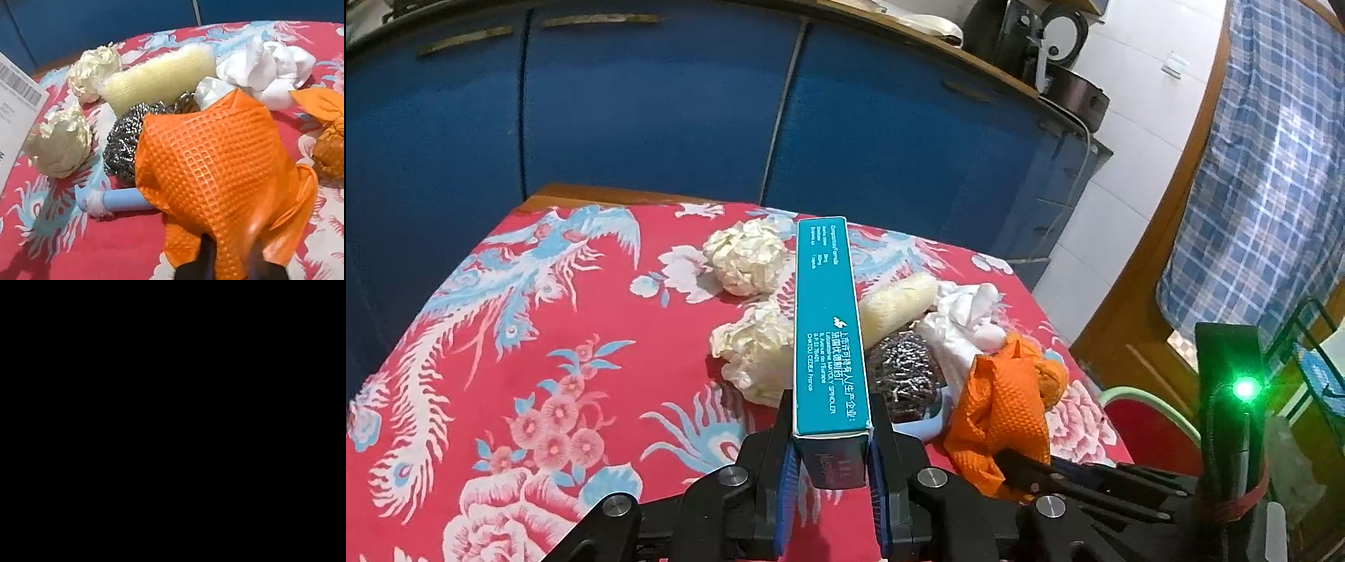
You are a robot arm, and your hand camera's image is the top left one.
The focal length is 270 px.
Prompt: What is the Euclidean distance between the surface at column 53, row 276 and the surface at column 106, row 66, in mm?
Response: 189 millimetres

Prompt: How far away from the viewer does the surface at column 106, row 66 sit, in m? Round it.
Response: 0.25 metres

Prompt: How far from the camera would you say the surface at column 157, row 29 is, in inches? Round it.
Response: 22 inches

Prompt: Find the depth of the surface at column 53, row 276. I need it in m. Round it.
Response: 0.15 metres

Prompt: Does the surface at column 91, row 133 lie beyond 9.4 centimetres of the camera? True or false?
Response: true

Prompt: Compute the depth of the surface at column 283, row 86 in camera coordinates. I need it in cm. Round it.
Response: 16 centimetres

